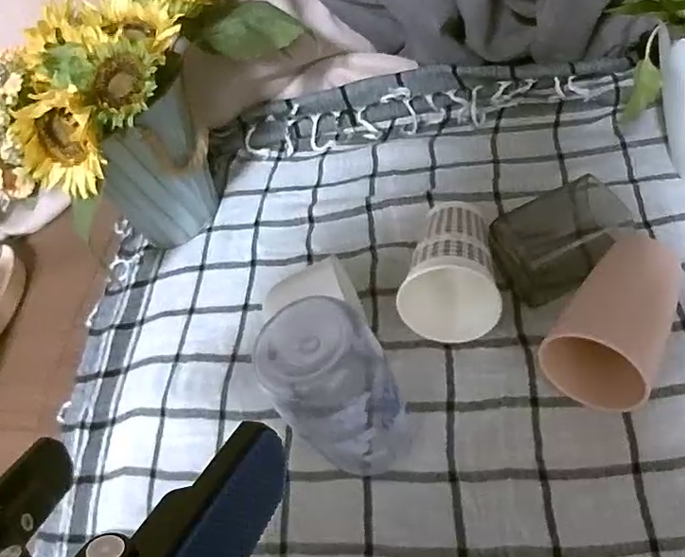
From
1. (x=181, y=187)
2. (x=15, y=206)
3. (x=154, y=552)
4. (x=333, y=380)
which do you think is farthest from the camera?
(x=15, y=206)

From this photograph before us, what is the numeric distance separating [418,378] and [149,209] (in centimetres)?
32.8

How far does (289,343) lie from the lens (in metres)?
0.316

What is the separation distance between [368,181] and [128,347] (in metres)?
0.290

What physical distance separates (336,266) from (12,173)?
0.298 meters

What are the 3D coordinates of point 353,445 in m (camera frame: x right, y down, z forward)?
(0.003, 0.096, 0.329)

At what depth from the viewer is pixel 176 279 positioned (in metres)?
0.580

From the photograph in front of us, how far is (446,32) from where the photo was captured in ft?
1.812

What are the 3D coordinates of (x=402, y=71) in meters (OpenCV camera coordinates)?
(0.058, -0.226, 0.610)

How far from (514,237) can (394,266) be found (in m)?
0.123

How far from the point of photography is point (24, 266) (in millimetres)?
713

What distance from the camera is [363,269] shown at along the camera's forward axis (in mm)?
504

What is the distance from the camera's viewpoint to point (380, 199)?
556 millimetres

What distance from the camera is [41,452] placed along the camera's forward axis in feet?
0.540

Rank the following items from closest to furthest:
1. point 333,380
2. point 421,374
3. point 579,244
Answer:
point 333,380 < point 579,244 < point 421,374

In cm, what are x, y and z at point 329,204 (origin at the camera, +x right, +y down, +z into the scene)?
(-1.4, -7.3, 57.7)

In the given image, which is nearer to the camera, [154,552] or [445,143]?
[154,552]

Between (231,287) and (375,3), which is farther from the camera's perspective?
(375,3)

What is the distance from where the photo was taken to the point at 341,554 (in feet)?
1.149

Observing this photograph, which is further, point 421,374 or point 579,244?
point 421,374

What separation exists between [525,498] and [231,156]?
1.646 ft

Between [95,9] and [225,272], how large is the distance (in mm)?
279

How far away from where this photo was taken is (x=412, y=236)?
51.2 cm
